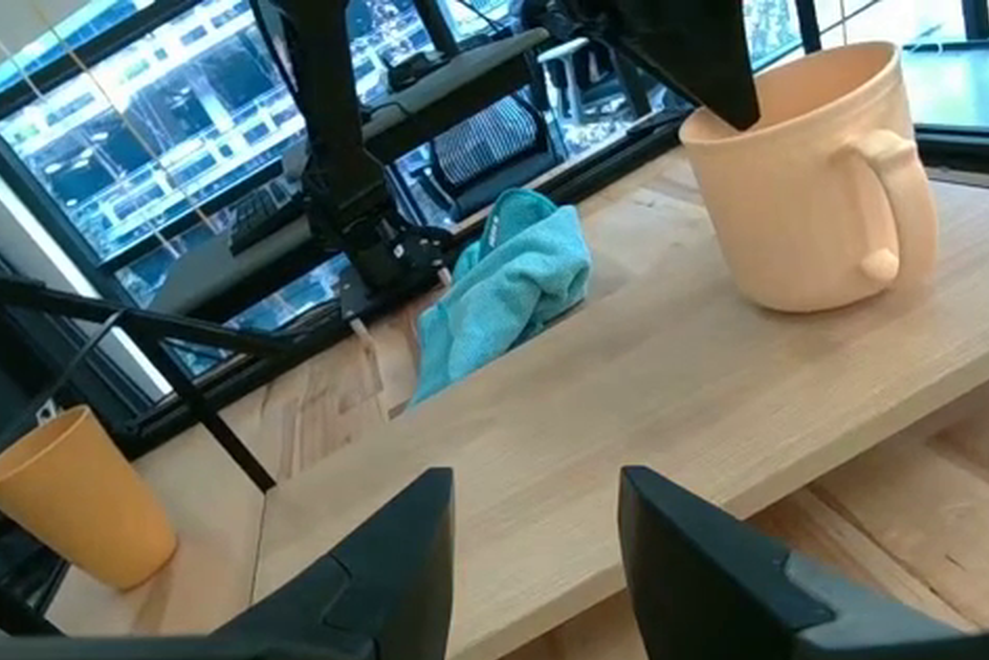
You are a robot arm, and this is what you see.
Where along the depth axis is the cup at (x=814, y=179), counting from the camera?
It's about 25.6 centimetres away.

Give your best guess for how wide the cup at (x=814, y=179) is.
Maybe 7.8 centimetres.

In this picture, how far from the camera is the teal cloth?
Estimated at 48.8 centimetres.

